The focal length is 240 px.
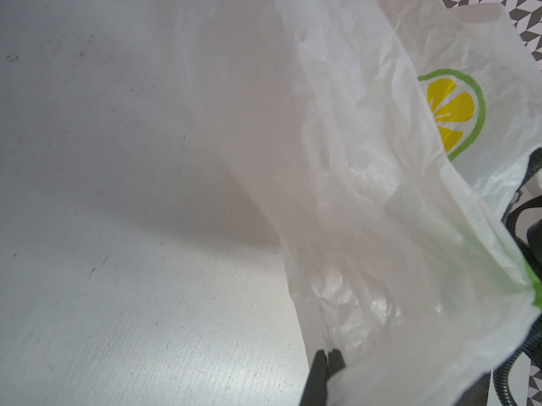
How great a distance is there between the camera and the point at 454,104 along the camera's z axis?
94 millimetres

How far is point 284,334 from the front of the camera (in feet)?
0.785

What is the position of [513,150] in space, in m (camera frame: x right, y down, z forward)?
(0.100, -0.021, 0.086)

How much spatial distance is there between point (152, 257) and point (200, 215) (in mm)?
47

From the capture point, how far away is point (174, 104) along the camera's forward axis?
0.222 m

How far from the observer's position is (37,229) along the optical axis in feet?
0.600

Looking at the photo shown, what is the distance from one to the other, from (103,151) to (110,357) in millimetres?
142

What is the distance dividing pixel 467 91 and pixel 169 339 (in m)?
0.246

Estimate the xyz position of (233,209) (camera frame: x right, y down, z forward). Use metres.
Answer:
(-0.033, 0.006, 0.229)

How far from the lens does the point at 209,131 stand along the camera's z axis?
22.8 cm

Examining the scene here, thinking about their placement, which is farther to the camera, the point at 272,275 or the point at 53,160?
the point at 272,275

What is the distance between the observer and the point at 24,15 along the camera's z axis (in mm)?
194

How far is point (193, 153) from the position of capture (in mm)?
221

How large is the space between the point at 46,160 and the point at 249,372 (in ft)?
0.735

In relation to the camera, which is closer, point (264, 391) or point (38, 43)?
point (38, 43)

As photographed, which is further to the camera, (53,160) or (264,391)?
(264,391)

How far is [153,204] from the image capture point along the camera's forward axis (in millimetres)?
205

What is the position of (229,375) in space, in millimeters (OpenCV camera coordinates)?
(-36, 148, 219)

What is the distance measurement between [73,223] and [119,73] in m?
0.112

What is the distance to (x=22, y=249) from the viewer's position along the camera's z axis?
0.180 meters

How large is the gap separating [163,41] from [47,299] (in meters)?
0.203
